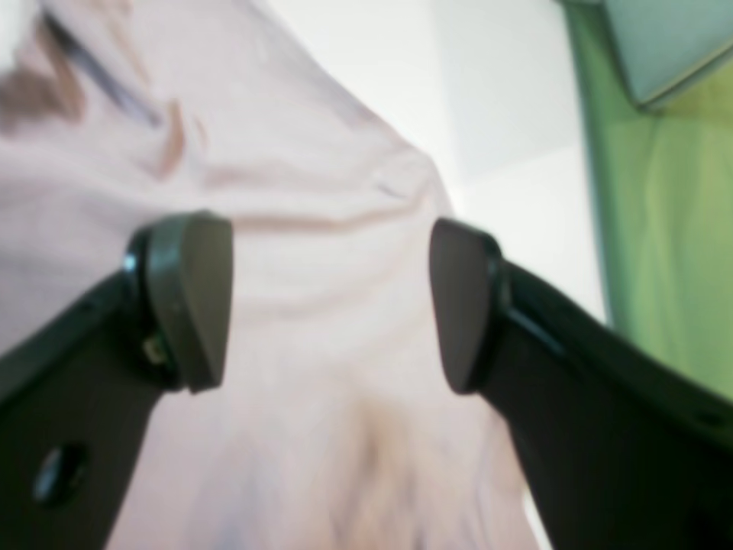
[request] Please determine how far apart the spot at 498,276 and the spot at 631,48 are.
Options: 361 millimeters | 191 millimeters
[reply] 361 millimeters
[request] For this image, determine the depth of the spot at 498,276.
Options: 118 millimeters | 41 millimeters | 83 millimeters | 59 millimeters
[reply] 83 millimeters
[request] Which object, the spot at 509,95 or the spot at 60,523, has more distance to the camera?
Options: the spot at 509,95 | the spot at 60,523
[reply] the spot at 509,95
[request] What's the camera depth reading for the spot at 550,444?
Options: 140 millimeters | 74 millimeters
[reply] 74 millimeters
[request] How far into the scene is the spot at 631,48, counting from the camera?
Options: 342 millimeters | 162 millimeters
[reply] 342 millimeters
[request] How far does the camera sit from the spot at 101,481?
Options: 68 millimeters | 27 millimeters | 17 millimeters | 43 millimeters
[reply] 68 millimeters
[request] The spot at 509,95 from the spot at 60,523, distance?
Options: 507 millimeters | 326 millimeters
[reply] 326 millimeters
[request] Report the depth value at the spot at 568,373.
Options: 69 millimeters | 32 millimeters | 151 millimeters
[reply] 69 millimeters
